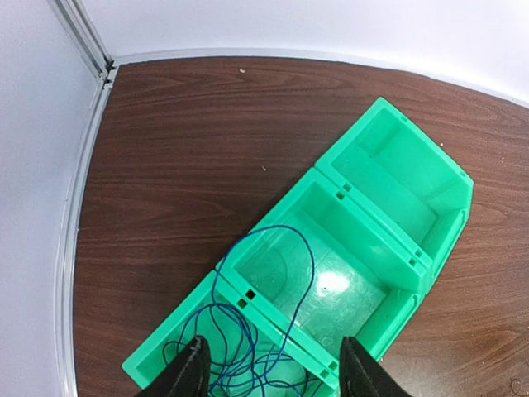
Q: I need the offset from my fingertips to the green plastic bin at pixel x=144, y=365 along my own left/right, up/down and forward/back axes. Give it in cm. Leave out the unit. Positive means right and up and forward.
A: -11.0, -11.5, 5.6
